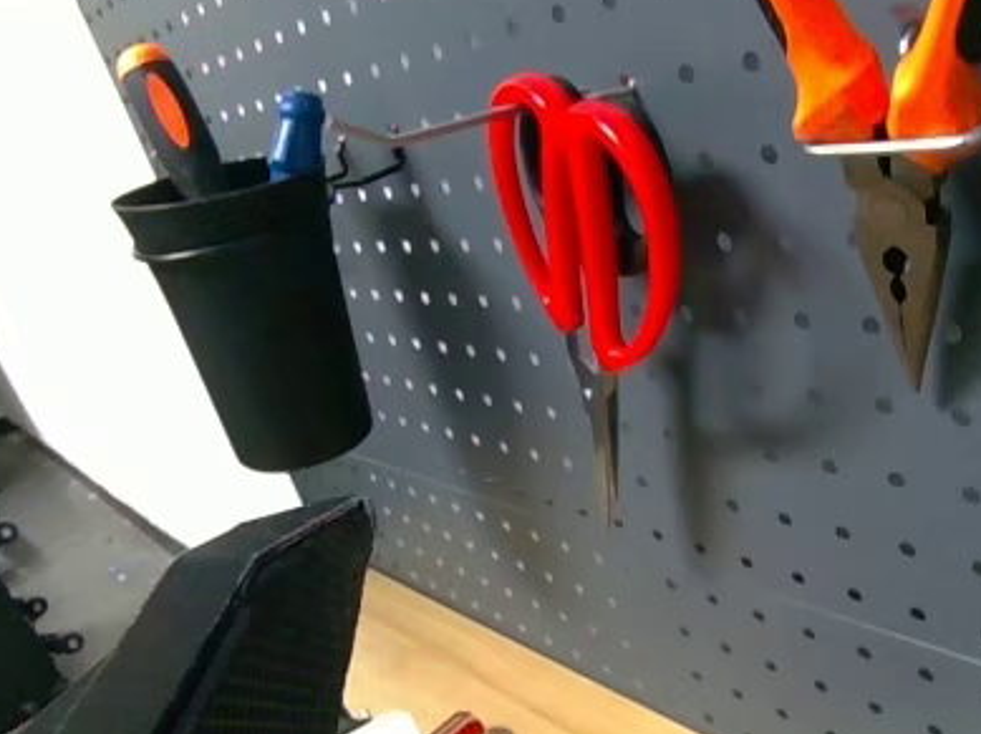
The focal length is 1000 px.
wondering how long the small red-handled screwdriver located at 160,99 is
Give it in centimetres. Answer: 5.9 cm
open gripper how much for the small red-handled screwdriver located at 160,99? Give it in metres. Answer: 0.023 m
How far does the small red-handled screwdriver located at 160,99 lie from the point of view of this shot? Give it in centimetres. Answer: 36.2 cm
